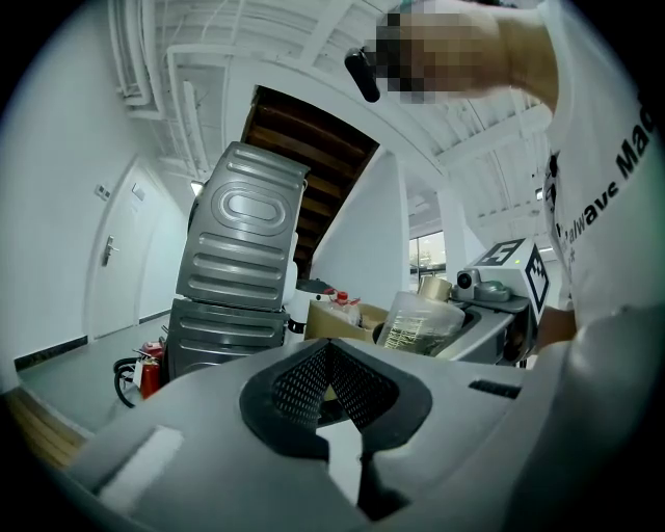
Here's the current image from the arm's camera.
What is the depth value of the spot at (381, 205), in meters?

approx. 1.432m

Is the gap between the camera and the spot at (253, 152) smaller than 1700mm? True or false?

true

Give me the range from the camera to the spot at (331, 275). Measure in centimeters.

approx. 204.1cm

